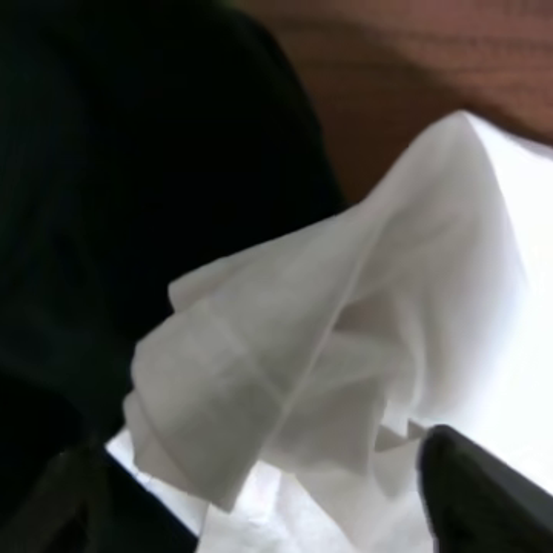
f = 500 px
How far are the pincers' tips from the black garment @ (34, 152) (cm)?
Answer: approximately 12.5 cm
